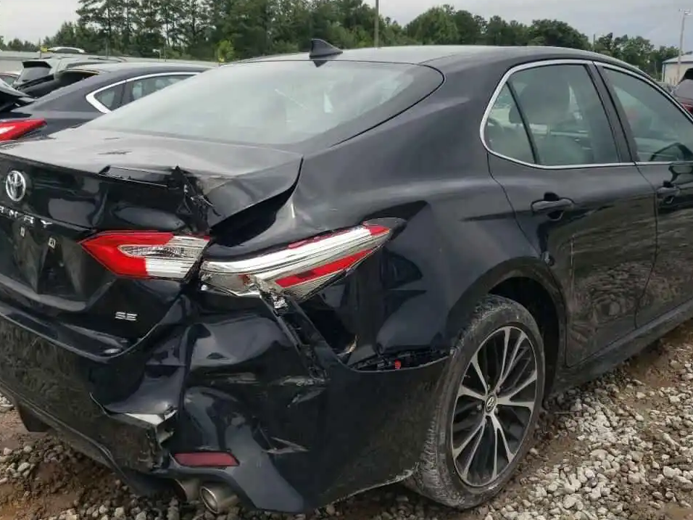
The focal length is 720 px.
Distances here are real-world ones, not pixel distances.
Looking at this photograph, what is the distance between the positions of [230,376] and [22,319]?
775 millimetres

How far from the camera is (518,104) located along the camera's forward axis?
273cm

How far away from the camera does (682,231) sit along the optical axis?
3479mm

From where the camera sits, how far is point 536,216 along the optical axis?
2.52 m

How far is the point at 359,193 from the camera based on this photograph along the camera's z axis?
202 centimetres

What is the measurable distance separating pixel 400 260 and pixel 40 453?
177cm

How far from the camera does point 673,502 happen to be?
265cm

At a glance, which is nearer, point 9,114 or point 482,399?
point 482,399

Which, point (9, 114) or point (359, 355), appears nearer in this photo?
point (359, 355)

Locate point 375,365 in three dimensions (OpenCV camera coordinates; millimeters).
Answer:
(78, 286, 1956)

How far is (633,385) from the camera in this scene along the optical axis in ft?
11.7

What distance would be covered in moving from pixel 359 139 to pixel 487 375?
0.92 metres

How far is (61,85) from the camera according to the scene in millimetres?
6709

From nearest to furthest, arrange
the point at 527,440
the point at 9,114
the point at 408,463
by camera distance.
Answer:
the point at 408,463, the point at 527,440, the point at 9,114

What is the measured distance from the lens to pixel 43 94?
6.64m

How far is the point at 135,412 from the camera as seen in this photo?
188 centimetres

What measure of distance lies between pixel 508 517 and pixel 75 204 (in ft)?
5.83

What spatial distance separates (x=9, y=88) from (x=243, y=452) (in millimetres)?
5220

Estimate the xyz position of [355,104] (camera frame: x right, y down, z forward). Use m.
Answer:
(0.03, -0.53, 2.42)

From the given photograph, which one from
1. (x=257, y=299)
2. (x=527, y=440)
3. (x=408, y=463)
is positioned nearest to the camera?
(x=257, y=299)

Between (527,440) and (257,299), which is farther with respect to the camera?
(527,440)

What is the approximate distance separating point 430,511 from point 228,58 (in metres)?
59.7

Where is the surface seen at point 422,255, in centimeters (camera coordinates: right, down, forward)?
(22, -1, 207)
